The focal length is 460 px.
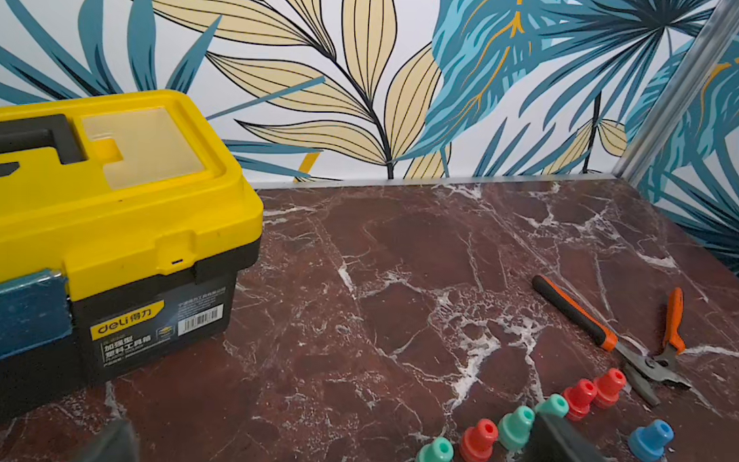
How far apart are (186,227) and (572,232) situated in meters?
0.619

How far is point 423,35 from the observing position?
60.9cm

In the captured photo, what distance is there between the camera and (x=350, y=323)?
50.7 cm

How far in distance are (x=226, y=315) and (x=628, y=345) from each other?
48.2 centimetres

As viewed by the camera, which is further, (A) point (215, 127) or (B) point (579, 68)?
(B) point (579, 68)

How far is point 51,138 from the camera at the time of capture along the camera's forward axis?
32.3 centimetres

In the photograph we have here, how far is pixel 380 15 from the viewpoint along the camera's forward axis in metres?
0.567

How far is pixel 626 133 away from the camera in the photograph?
91.5 centimetres

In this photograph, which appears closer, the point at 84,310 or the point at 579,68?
the point at 84,310

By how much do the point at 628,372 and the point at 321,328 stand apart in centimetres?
35.2

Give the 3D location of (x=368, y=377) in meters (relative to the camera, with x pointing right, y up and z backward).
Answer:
(-0.003, -0.132, -0.469)

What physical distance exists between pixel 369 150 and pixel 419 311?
0.262 m

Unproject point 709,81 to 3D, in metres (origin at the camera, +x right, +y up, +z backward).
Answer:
(0.599, 0.253, -0.837)

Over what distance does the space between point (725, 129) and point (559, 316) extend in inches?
20.18

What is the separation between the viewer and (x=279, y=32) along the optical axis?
1.740 feet

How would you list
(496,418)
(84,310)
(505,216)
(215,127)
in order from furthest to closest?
(505,216), (215,127), (496,418), (84,310)

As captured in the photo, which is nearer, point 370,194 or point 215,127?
point 215,127

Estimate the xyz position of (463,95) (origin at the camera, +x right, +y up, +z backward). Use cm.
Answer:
(14.4, 19.9, -70.5)

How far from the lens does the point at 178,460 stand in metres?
0.369

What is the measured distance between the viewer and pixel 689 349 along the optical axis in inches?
24.72

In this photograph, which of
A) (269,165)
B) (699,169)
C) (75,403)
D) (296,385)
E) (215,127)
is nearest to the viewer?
(75,403)

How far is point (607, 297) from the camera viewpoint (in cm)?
65.9

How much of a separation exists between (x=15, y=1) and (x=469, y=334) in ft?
1.901
